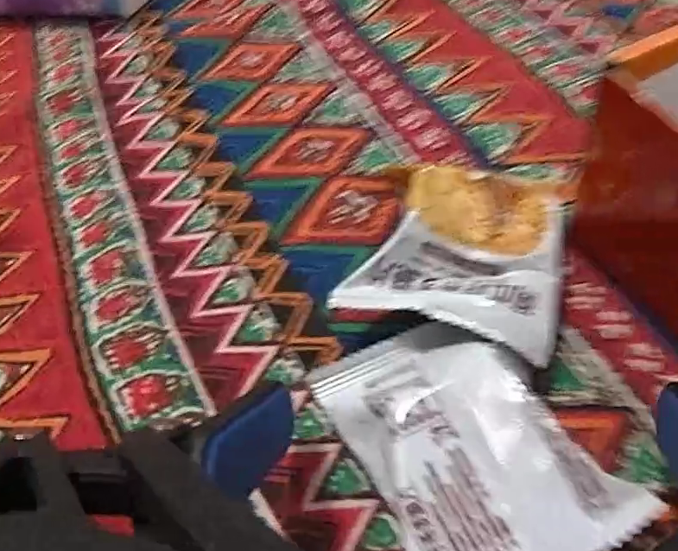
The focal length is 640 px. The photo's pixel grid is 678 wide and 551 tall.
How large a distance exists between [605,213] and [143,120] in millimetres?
191

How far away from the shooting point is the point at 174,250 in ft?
0.720

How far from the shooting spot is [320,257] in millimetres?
213

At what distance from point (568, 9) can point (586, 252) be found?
0.555 ft

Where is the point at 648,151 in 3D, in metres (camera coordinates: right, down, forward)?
(0.079, -0.032, 0.151)

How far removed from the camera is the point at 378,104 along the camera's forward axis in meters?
0.258

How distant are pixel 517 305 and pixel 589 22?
19.7 centimetres

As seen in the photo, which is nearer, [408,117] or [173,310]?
[173,310]

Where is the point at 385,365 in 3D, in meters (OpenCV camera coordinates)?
(0.012, 0.025, 0.175)

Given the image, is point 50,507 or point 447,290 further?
point 447,290

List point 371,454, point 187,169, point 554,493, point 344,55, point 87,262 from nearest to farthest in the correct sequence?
point 554,493 < point 371,454 < point 87,262 < point 187,169 < point 344,55

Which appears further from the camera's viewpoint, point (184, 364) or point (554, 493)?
point (184, 364)

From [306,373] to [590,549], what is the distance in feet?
0.308

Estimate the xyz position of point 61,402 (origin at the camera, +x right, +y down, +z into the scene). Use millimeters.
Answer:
(-89, 40, 187)

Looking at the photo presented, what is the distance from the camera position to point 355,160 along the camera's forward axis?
23.9 centimetres

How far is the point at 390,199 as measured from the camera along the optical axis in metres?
0.225

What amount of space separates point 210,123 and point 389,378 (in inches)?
5.61

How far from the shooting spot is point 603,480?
140mm

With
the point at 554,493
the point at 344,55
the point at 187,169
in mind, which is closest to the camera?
the point at 554,493

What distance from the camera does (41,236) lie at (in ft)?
0.753

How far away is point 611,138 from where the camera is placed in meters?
0.162

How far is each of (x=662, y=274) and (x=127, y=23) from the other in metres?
0.292

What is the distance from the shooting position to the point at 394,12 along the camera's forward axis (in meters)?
0.303
